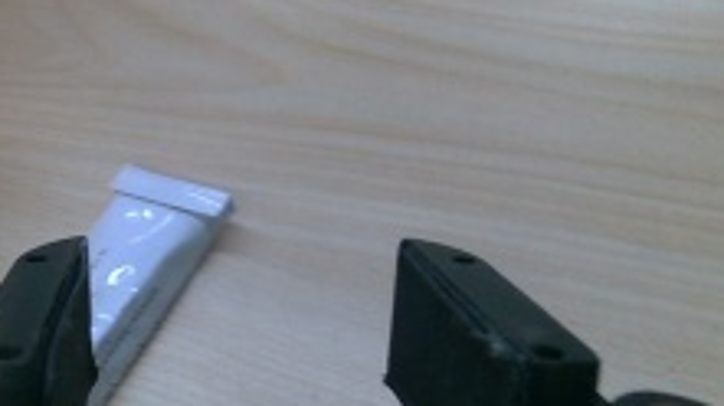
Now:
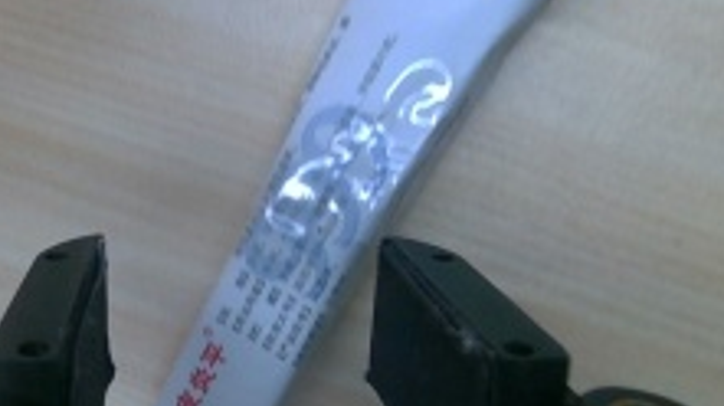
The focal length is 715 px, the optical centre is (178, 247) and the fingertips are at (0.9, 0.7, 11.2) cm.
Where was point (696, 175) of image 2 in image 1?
[321, 349]
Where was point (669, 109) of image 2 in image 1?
[300, 306]
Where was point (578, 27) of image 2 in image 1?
[238, 256]
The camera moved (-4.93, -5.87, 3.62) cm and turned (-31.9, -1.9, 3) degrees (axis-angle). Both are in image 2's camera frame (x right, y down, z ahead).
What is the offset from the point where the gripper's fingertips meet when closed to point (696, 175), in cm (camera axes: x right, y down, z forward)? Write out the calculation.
In image 1: (321, 349)
Lens distortion: small
Corrected for the turn = (321, 349) rotated by (31.9, 1.9, -3) degrees = (354, -78)
Parallax in x = 354 - 696 = -342 px
Pixels from centre = 354 - 178 = 176 px
Depth = (focal length · move right - pixels from centre · move ahead) / parallax = (715 · (-4.93) - 176 · 3.62) / (-342) = (-3524.95 - 637.12) / (-342) = -4162.07 / (-342) = 12.2 cm
Right of the camera = (x - centre x) · depth / focal length = (696 - 178) · 12.2 / 715 = 8.8 cm
Down from the camera = (y - centre y) · depth / focal length = (175 - 247) · 12.2 / 715 = -1.2 cm
From the fingertips = (right, down, depth) - fingertips = (8.8, -1.2, 12.2) - (0.9, 0.7, 11.2) = (7.9, -1.9, 1.0) cm
Would closing now pinch that exact spot? no
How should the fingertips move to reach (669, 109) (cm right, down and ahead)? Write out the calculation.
In image 1: (300, 306)
Lens distortion: small
Corrected for the turn = (300, 306) rotated by (31.9, 1.9, -3) degrees = (334, -130)
Parallax in x = 334 - 669 = -335 px
Pixels from centre = 334 - 178 = 156 px
Depth = (focal length · move right - pixels from centre · move ahead) / parallax = (715 · (-4.93) - 156 · 3.62) / (-335) = (-3524.95 - 564.72) / (-335) = -4089.67 / (-335) = 12.2 cm
Right of the camera = (x - centre x) · depth / focal length = (669 - 178) · 12.2 / 715 = 8.4 cm
Down from the camera = (y - centre y) · depth / focal length = (109 - 247) · 12.2 / 715 = -2.4 cm
From the fingertips = (right, down, depth) - fingertips = (8.4, -2.4, 12.2) - (0.9, 0.7, 11.2) = (7.5, -3.1, 1.0) cm
Would closing now pinch that exact spot? no
